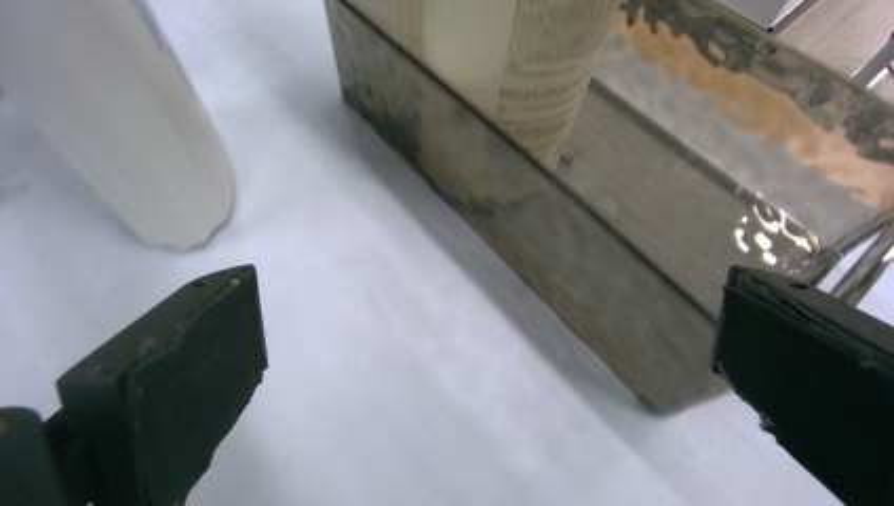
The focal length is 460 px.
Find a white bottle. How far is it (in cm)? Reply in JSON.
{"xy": [91, 72], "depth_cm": 15.6}
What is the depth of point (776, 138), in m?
0.241
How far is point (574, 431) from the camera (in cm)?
19.6
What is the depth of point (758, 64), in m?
0.229
